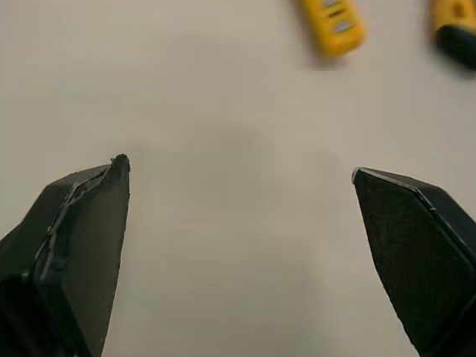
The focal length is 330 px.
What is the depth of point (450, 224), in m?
0.062
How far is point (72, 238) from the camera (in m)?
0.059
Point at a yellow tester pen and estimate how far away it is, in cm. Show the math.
Pixel: (336, 24)
Endpoints: (311, 25), (353, 8)
Size in the image = √((353 − 311)² + (25 − 8)²) = 45 px
Actual size ≈ 2.0 cm
Depth = focal length × actual size / size in the image = 330 × 2.0 / 45 = 14.7 cm
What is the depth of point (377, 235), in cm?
8.6
